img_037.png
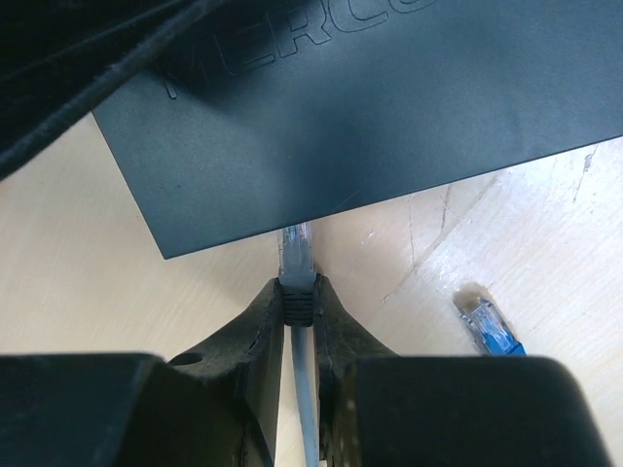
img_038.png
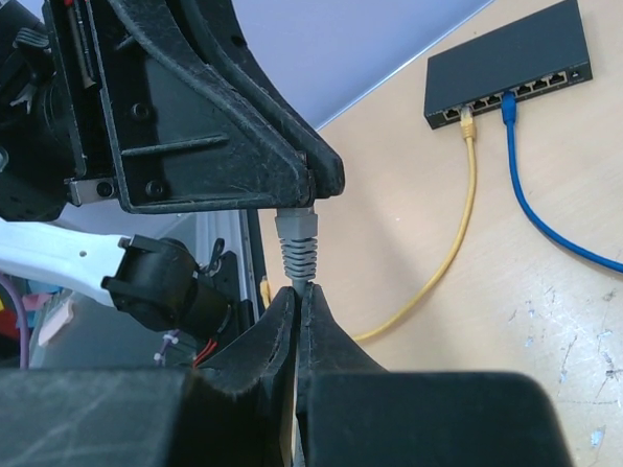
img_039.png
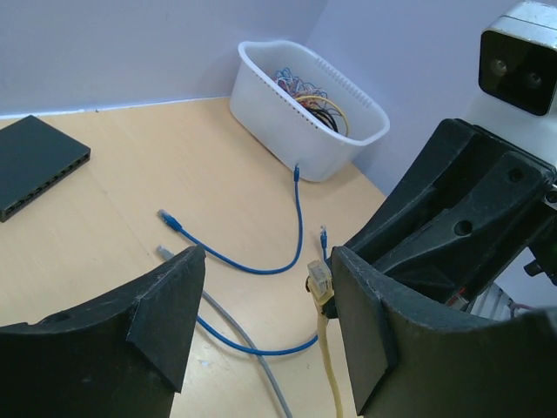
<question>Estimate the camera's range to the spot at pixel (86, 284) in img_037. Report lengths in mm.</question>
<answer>About 166 mm.</answer>
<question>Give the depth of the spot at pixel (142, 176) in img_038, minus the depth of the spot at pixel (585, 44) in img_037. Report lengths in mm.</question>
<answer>76 mm.</answer>
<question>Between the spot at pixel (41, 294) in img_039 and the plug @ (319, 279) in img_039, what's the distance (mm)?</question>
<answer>About 370 mm.</answer>
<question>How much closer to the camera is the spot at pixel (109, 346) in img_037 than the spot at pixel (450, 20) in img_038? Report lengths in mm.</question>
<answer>413 mm.</answer>
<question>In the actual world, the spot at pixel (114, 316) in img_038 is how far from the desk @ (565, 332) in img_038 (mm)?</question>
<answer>About 667 mm.</answer>
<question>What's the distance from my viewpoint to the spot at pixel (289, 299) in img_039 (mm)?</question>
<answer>About 535 mm.</answer>
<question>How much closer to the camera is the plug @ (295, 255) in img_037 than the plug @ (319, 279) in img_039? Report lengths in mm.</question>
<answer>26 mm.</answer>
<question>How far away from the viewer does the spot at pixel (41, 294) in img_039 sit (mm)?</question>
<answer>About 384 mm.</answer>
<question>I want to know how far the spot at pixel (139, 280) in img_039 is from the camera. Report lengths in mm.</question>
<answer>About 102 mm.</answer>
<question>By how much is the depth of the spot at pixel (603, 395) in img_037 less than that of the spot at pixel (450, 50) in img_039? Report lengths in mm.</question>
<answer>552 mm.</answer>
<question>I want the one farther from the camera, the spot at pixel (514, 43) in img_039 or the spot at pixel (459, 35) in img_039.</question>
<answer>The spot at pixel (459, 35) in img_039.</answer>
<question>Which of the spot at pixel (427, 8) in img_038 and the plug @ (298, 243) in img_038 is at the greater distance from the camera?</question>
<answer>The spot at pixel (427, 8) in img_038.</answer>
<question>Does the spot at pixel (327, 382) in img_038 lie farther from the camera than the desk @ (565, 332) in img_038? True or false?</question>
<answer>False.</answer>
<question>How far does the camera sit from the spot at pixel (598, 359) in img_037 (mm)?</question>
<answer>About 153 mm.</answer>
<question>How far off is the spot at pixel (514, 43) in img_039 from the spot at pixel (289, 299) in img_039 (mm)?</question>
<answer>About 445 mm.</answer>
